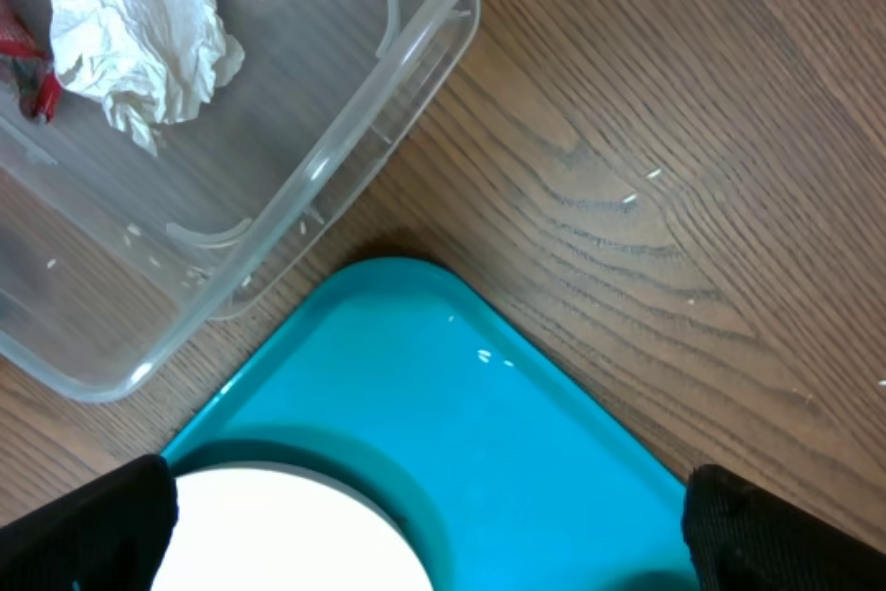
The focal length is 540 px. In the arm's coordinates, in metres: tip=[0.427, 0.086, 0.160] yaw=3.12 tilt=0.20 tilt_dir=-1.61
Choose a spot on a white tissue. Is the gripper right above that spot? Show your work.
White tissue: at (145, 55)
Going straight down, the gripper lands at: (430, 282)
Gap right in the image ≈ -0.102 m
Gap up in the image ≈ 0.091 m
Image right, in the arm's axes = (cos(yaw), sin(yaw)) = (cos(3.12), sin(3.12)) = (-1.000, 0.022)
Image up, in the arm's axes = (-sin(yaw), cos(yaw)) = (-0.022, -1.000)
Move = gap right × image right + gap up × image up = -0.102 × (-1.000, 0.022) + 0.091 × (-0.022, -1.000) = (0.100, -0.093) m
Target = tip + move = (0.427, 0.086) + (0.100, -0.093) = (0.527, -0.007) m
Length of the move = √(0.100² + (-0.093)²) = 0.137 m
Lined up (within 0.02 m)? 0.137 ≥ 0.02, so no
